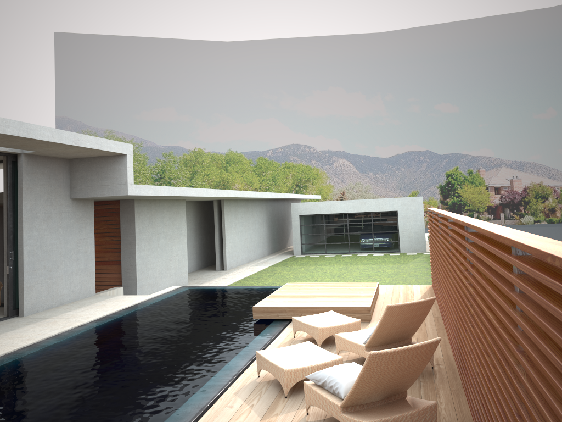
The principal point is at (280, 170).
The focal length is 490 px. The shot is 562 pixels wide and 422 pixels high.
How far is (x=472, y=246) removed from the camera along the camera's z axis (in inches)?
142

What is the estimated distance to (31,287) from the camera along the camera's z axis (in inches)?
388

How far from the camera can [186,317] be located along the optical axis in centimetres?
891

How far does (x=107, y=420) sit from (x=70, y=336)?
12.3 feet

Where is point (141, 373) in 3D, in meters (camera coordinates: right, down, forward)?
(-1.69, 2.47, 5.90)

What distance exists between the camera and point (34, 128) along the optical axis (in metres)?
8.19

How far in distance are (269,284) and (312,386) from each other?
1174 cm

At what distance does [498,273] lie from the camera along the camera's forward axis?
281 centimetres

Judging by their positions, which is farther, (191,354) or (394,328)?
(191,354)

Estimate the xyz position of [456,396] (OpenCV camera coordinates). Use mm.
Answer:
(1720, 2210, 4743)

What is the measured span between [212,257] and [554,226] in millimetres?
37370

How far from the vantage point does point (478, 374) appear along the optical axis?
364cm

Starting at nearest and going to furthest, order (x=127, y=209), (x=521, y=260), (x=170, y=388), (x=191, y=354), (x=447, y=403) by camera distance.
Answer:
(x=521, y=260), (x=447, y=403), (x=170, y=388), (x=191, y=354), (x=127, y=209)

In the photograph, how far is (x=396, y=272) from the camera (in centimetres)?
1760

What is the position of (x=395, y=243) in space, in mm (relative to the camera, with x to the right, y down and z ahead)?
(5823, 3705, 24678)

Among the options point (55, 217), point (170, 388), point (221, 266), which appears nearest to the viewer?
point (170, 388)

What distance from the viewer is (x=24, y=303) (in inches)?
381

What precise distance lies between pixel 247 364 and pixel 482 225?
12.6 ft

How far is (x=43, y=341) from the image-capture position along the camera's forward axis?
7.67 metres

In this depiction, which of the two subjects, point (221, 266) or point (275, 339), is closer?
point (275, 339)

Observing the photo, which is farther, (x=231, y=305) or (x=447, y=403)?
(x=231, y=305)

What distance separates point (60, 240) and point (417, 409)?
9.16 metres

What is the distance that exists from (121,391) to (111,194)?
20.5 ft
